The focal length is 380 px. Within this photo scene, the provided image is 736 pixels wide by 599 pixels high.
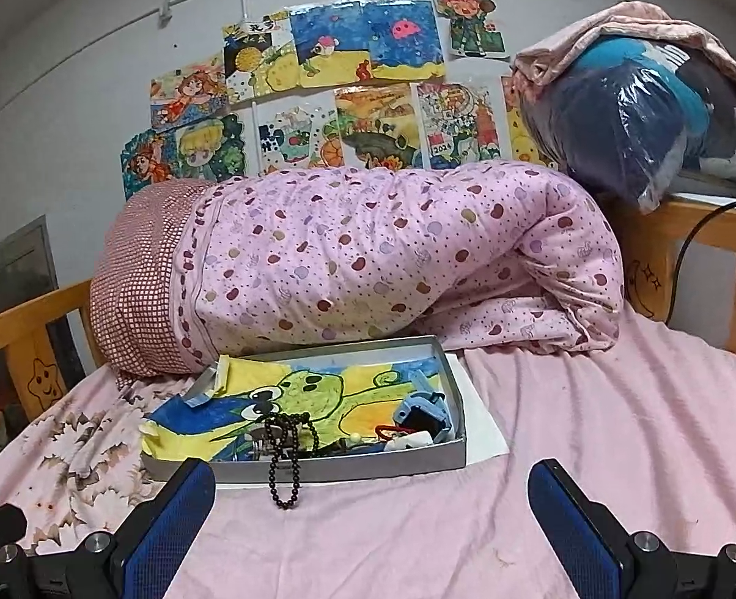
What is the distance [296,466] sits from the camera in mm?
296

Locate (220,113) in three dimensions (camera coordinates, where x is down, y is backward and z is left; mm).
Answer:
(-653, -1109, 494)

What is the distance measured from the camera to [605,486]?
0.222 m

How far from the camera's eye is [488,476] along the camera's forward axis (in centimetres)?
28.7

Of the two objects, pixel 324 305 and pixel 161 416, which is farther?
pixel 324 305

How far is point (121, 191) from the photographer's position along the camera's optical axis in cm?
114.2

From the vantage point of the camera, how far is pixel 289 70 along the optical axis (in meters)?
1.085

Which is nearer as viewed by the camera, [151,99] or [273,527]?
[273,527]

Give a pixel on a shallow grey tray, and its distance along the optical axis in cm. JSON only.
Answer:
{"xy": [341, 468], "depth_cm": 30.9}

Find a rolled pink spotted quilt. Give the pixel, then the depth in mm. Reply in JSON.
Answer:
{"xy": [378, 265], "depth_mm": 483}

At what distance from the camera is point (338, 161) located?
1.178 m

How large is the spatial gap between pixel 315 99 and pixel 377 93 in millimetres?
204

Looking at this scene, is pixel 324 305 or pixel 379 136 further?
pixel 379 136

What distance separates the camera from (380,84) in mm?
1119

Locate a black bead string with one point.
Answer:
(287, 472)

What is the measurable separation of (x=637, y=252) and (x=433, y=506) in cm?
53.0

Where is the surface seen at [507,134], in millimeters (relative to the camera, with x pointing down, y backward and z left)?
(-594, -1176, -480)

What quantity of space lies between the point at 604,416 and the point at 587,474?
0.292ft

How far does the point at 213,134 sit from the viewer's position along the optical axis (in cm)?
112.5

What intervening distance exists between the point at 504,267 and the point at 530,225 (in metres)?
0.092
